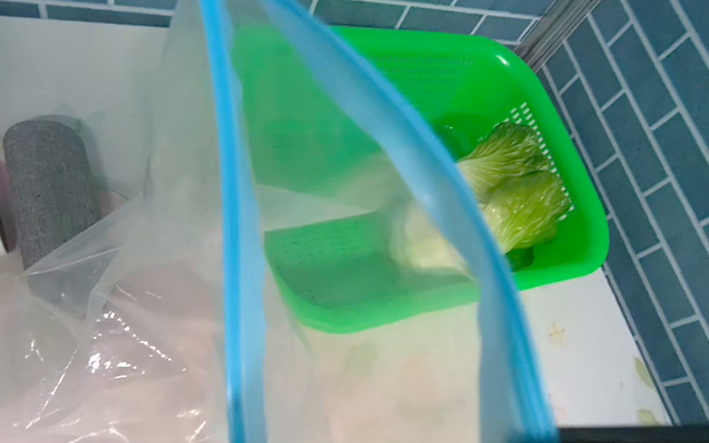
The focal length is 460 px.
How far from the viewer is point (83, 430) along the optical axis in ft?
1.00

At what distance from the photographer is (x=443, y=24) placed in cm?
67.6

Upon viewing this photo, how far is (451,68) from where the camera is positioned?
0.55m

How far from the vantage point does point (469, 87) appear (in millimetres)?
571

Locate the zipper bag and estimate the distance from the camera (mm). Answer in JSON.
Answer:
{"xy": [353, 363], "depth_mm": 416}

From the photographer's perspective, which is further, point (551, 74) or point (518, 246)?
point (551, 74)

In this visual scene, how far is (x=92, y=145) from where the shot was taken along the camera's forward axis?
41.3cm

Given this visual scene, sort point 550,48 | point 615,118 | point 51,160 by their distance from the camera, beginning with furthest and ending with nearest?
point 550,48, point 615,118, point 51,160

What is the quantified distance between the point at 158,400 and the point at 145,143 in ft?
0.74

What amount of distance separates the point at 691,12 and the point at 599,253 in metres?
0.31

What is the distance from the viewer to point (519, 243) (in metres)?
0.49

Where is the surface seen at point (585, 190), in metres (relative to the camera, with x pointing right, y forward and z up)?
(0.230, 0.494, 0.025)

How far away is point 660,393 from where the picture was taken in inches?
24.62

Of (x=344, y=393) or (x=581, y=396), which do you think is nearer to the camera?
(x=344, y=393)

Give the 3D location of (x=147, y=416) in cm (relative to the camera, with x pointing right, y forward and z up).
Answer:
(-16.0, 32.7, -14.0)

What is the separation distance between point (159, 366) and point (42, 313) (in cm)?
9.4

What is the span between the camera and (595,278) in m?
0.61
